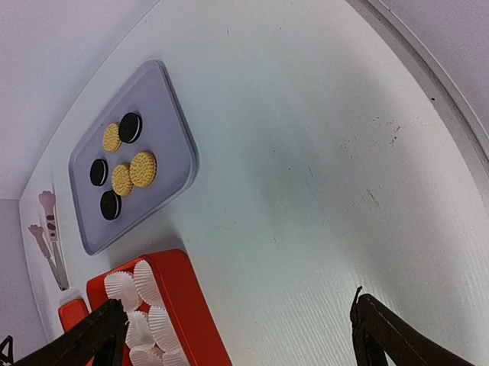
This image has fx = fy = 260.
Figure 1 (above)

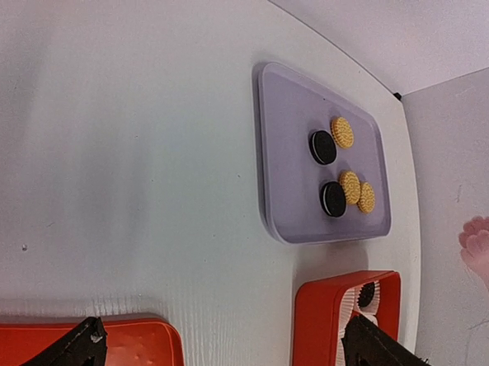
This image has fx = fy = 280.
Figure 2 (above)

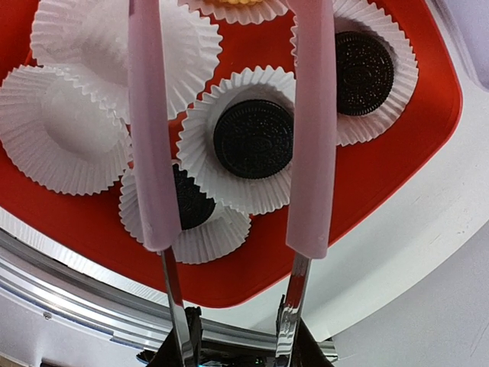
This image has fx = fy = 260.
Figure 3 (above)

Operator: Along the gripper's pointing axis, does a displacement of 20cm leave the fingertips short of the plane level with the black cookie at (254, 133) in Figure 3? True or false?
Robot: False.
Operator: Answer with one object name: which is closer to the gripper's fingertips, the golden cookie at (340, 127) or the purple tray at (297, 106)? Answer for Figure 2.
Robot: The purple tray.
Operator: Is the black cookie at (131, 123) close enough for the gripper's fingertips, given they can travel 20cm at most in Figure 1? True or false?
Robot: False.
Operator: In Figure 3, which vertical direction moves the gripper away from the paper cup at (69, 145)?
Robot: Down.
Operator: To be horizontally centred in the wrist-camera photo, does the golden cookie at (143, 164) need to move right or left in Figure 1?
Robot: Right.
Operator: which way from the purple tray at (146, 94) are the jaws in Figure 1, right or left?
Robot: Right.
